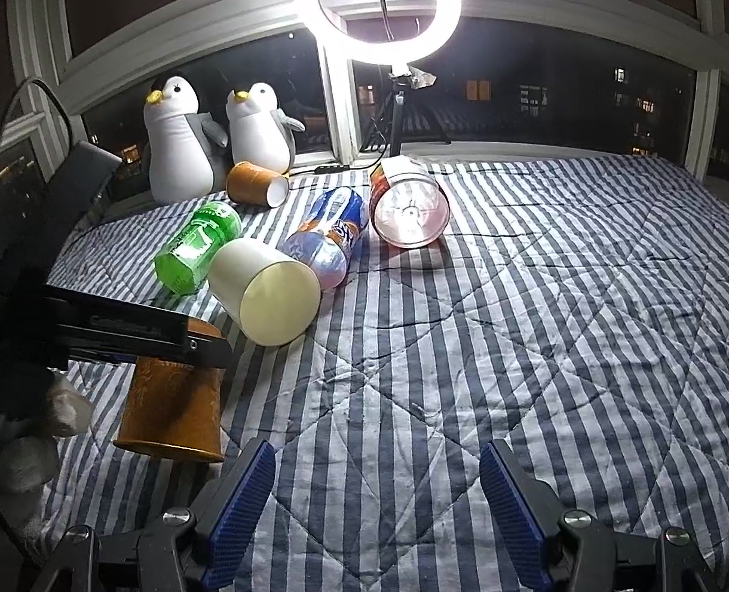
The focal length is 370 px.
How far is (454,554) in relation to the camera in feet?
0.513

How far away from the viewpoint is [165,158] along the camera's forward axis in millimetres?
625

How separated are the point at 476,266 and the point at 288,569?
31.3cm

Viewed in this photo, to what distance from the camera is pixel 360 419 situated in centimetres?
23.5

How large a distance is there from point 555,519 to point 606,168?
67.1 cm

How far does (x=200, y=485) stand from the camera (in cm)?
20.4

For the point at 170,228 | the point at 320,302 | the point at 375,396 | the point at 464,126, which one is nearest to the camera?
the point at 375,396

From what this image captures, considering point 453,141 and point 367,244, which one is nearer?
point 367,244

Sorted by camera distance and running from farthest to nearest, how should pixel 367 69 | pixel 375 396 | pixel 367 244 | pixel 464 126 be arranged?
pixel 464 126 > pixel 367 69 > pixel 367 244 > pixel 375 396

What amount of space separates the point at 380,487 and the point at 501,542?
7.8 centimetres

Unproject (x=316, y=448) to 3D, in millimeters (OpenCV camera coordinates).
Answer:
(-32, 97, 221)

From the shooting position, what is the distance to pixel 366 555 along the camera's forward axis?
16.3 cm

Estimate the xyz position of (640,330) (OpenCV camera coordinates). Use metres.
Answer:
(0.246, 0.021, 0.261)

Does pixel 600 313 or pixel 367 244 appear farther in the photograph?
pixel 367 244

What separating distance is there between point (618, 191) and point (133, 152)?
1.044 m

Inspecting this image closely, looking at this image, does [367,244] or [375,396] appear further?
[367,244]

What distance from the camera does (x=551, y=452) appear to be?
0.631ft

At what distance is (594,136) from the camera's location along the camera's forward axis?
682 millimetres

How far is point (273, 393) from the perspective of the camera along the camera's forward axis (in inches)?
10.31

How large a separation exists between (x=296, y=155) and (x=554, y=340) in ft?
2.229

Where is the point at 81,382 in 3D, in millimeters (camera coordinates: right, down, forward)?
(-301, 79, 298)

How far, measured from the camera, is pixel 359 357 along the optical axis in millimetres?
282

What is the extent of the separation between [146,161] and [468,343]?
0.765 meters
